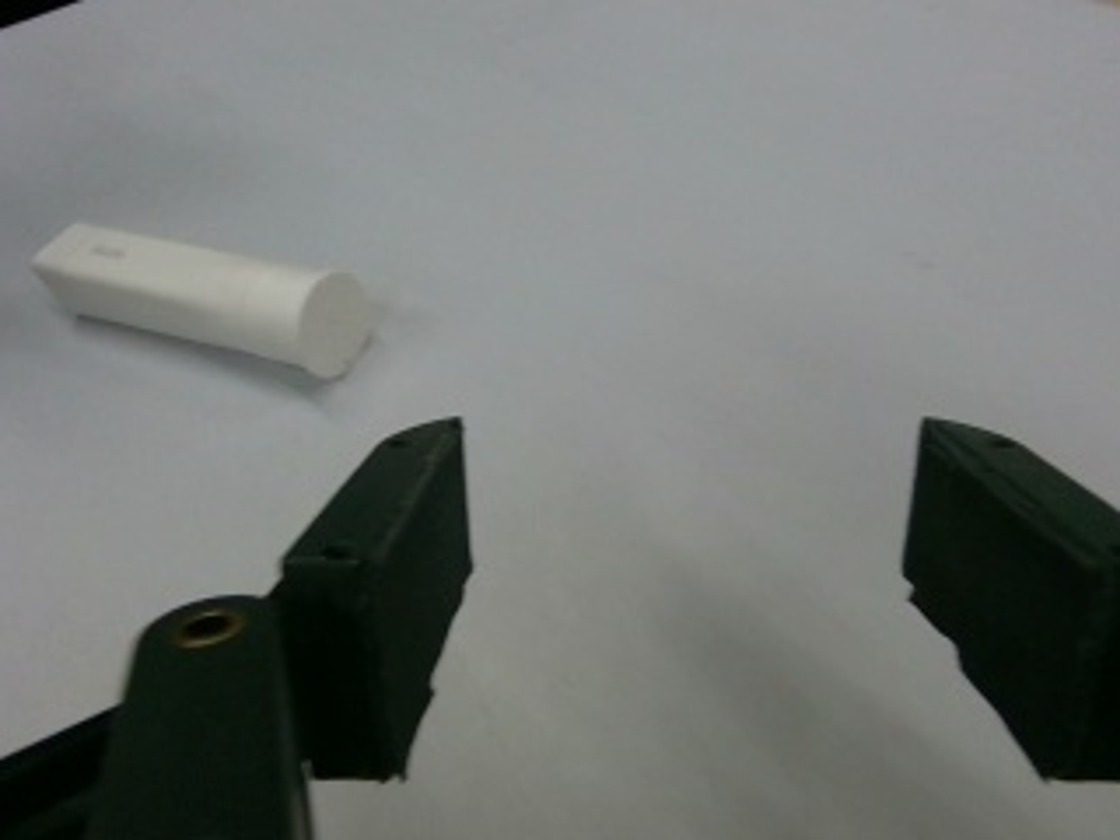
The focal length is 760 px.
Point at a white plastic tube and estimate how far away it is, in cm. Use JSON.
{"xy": [285, 313], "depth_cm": 17.6}
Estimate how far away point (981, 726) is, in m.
0.133
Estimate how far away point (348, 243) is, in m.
0.226
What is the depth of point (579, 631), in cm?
14.8
